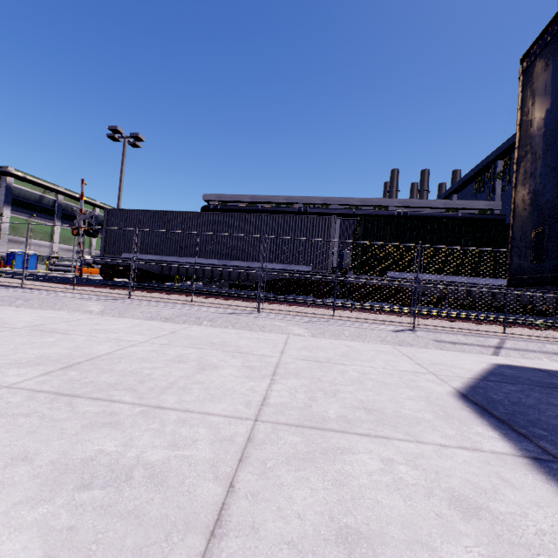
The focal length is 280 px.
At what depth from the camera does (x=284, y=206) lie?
3175 cm

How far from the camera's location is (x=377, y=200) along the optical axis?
2909 centimetres

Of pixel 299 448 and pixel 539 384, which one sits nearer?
pixel 299 448

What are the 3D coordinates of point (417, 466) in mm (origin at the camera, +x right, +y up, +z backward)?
(545, -738, -1101)

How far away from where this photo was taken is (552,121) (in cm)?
287

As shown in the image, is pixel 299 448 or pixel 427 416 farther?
pixel 427 416

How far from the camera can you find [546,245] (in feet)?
9.20

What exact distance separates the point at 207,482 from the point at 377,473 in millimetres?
612

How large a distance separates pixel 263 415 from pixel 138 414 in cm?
60

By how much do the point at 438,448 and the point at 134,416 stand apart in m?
1.39

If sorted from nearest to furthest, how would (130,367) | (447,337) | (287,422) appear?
1. (287,422)
2. (130,367)
3. (447,337)

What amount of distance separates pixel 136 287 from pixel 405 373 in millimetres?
9757

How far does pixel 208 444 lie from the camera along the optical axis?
1.13 m

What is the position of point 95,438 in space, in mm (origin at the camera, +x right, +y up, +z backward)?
(-723, -631, -1100)

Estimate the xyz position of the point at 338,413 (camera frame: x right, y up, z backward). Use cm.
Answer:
(32, -73, -151)

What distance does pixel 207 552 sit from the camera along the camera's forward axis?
68cm

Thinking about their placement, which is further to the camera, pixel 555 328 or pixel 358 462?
pixel 555 328

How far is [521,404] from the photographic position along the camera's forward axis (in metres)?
1.88

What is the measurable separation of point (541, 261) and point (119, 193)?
2135 centimetres

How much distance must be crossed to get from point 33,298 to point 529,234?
9644 mm

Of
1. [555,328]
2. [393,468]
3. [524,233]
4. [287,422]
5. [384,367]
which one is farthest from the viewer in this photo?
[555,328]

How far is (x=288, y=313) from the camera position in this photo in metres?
7.95

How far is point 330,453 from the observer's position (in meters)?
1.13
